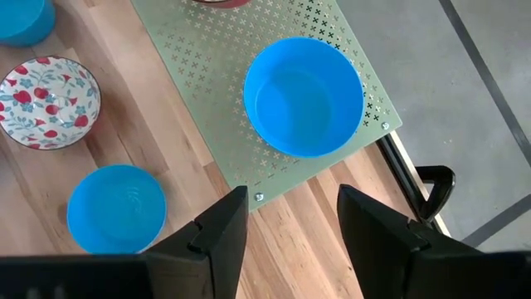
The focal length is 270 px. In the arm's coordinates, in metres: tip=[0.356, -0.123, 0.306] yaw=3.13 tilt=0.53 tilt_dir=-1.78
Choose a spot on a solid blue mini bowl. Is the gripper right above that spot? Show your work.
Solid blue mini bowl: at (117, 204)
Where the gripper would land: (260, 193)
Gap right in the image ≈ -0.195 m
Gap up in the image ≈ -0.016 m
Image right, in the arm's axes = (cos(yaw), sin(yaw)) = (cos(3.13), sin(3.13)) = (-1.000, 0.012)
Image up, in the arm's axes = (-sin(yaw), cos(yaw)) = (-0.012, -1.000)
Move = gap right × image right + gap up × image up = -0.195 × (-1.000, 0.012) + (-0.016) × (-0.012, -1.000) = (0.195, 0.014) m
Goal = tip + move = (0.356, -0.123) + (0.195, 0.014) = (0.551, -0.109) m
Length of the move = √(0.195² + 0.014²) = 0.196 m
Lined up (within 0.02 m)? 0.196 ≥ 0.02, so no
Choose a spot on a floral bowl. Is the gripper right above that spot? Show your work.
Floral bowl: at (51, 95)
Where the gripper would land: (260, 193)
Gap right in the image ≈ -0.290 m
Gap up in the image ≈ 0.136 m
Image right, in the arm's axes = (cos(yaw), sin(yaw)) = (cos(3.13), sin(3.13)) = (-1.000, 0.012)
Image up, in the arm's axes = (-sin(yaw), cos(yaw)) = (-0.012, -1.000)
Move = gap right × image right + gap up × image up = -0.290 × (-1.000, 0.012) + 0.136 × (-0.012, -1.000) = (0.288, -0.139) m
Goal = tip + move = (0.356, -0.123) + (0.288, -0.139) = (0.644, -0.262) m
Length of the move = √(0.288² + (-0.139)²) = 0.320 m
Lined up (within 0.02 m)? 0.320 ≥ 0.02, so no
